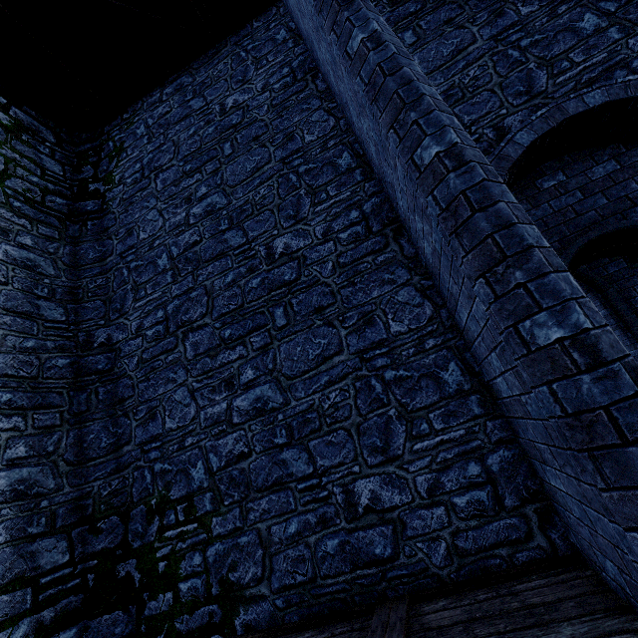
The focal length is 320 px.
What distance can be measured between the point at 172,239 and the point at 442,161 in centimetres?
483

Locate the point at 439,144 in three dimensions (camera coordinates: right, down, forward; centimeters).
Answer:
(88, -128, 233)

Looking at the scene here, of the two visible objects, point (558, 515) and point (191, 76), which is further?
point (191, 76)

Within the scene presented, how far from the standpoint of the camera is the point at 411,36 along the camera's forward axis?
509 centimetres

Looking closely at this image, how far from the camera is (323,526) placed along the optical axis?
3.57 metres

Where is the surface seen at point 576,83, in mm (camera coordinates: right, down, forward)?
(3227, -2952, 3994)

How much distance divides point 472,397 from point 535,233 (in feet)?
6.48

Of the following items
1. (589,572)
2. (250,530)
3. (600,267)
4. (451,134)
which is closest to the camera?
(451,134)

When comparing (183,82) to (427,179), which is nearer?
(427,179)

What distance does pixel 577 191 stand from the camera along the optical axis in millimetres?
4281

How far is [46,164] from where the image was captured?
6543 millimetres

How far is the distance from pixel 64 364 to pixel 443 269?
5.76 metres

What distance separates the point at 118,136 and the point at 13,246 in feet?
11.5

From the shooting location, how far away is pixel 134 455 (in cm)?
467

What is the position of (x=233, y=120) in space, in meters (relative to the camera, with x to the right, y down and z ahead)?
(-1.59, -3.72, 5.96)

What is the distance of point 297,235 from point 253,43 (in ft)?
15.4

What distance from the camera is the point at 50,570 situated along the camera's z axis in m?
3.94

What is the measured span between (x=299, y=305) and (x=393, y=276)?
1.32 metres

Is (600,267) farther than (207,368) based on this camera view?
Yes

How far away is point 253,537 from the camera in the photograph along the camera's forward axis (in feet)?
12.4

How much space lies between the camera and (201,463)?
427cm

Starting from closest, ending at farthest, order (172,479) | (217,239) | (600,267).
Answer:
1. (172,479)
2. (217,239)
3. (600,267)

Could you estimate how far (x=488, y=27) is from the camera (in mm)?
4648
